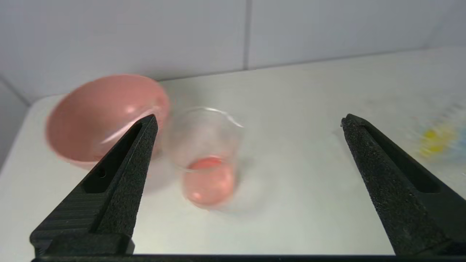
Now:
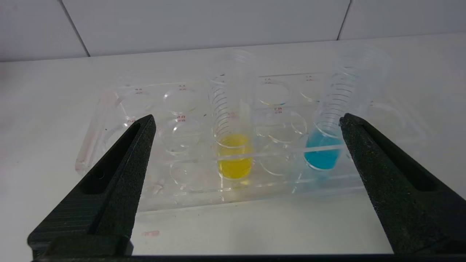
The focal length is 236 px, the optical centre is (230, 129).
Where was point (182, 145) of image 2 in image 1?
hidden
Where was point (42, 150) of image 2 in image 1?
[273, 144]
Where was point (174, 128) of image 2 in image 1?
hidden
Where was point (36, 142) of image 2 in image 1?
[265, 139]
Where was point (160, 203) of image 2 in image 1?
hidden
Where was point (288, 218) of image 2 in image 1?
[459, 172]
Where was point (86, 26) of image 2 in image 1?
[257, 47]
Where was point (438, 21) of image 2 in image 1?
out of view
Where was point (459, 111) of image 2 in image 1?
out of view
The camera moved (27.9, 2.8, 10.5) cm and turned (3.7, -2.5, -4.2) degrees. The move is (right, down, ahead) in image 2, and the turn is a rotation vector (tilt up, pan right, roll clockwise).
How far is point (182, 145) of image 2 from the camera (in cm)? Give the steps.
Same point in image 1: hidden, so can't triangulate
Depth ≈ 24.9 cm
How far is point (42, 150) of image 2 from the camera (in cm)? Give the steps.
Same point in image 1: (273, 144)
Lens distortion: small
Without the rotation = (273, 144) rotated by (-3.7, 2.5, 4.2) degrees = (282, 163)
Shift in x = 282 − 42 = 240 px
Pixels from centre = 282 − 230 = 52 px
Depth = (focal length × move right − pixels from centre × move ahead) / shift = (236 × 27.9 − 52 × 10.5) / 240 = (6584.4 − 546) / 240 = 6038.4 / 240 = 25.2 cm
